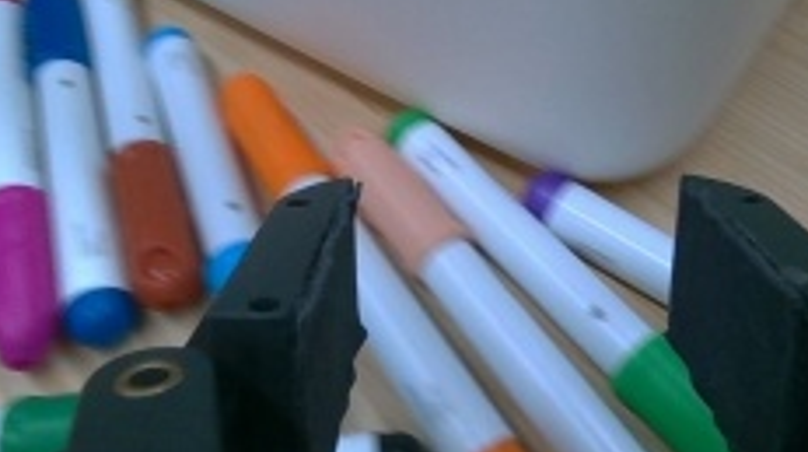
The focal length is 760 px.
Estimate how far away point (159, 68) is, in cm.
21.6
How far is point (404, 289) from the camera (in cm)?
17.6
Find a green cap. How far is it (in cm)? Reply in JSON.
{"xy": [652, 380], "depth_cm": 15.5}
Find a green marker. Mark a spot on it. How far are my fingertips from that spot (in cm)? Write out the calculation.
Where the fingertips would meet: pixel (513, 241), depth ≈ 11.2 cm
Green marker: pixel (620, 345), depth ≈ 16.1 cm
Ahead = object depth − fingertip depth = 16.1 − 11.2 = 4.9 cm
Right of the fingertips ≈ 2.7 cm
Down from the fingertips ≈ 2.6 cm
Total distance = √(ahead² + right² + down²) = √(4.9² + 2.7² + 2.6²) = 6.2 cm
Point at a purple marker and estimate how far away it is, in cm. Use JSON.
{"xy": [19, 285], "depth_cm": 17.1}
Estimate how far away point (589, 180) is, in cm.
19.6
